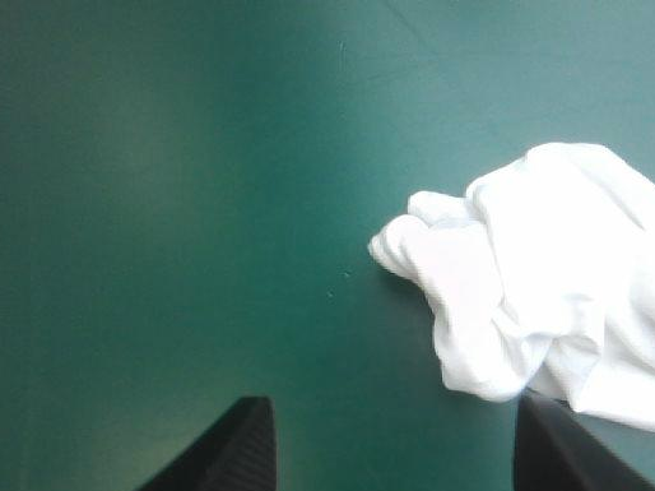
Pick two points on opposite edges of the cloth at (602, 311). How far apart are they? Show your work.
True size ≈ 11.7 cm
Edge pixels: (574, 410), (642, 175)
Size in the image = √((642 - 574)² + (410 - 175)²) = 245 px
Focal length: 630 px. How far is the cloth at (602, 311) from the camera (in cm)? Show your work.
Distance = focal length × true size / size in the image = 630 × 11.7 / 245 = 30.1 cm
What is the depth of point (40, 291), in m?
0.338
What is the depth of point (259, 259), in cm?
32.9
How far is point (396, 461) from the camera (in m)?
0.301
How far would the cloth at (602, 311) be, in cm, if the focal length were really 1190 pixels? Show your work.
Distance = focal length × true size / size in the image = 1190 × 11.7 / 245 = 56.8 cm
